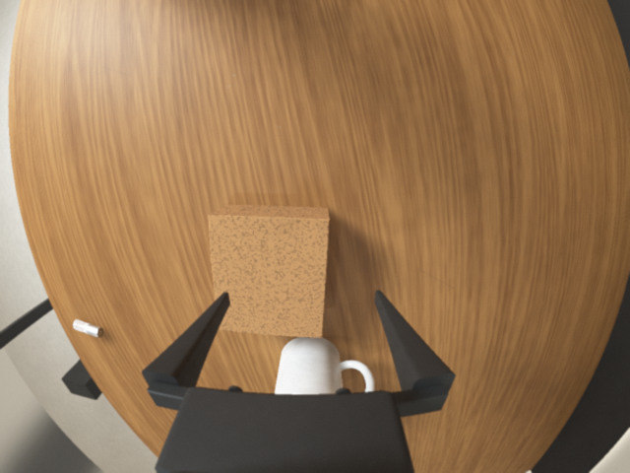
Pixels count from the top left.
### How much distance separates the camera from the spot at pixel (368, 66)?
23.9 centimeters

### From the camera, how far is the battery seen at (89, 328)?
31.9 centimeters

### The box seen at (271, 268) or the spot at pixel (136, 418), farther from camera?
the spot at pixel (136, 418)

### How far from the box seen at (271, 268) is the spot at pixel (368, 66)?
22.3 centimeters

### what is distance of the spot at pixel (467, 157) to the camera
26.2 centimeters

